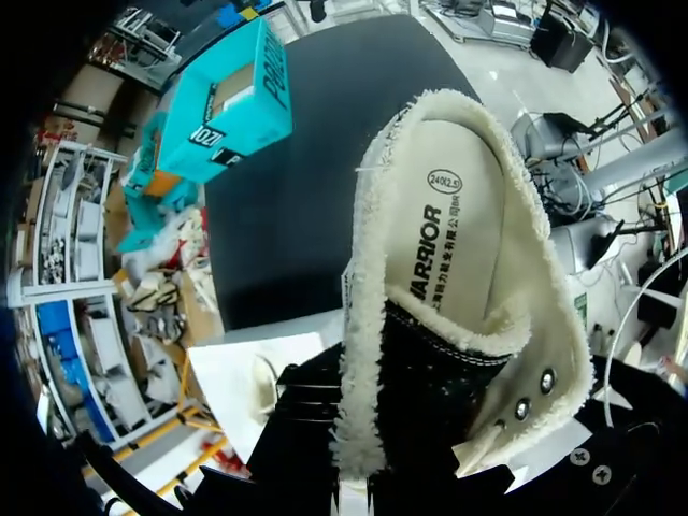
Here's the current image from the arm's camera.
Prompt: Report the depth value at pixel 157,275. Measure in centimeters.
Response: Its depth is about 121.9 cm.

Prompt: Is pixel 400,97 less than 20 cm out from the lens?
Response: No.

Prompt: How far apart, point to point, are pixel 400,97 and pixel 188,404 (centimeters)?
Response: Somewhere around 250.1 cm.

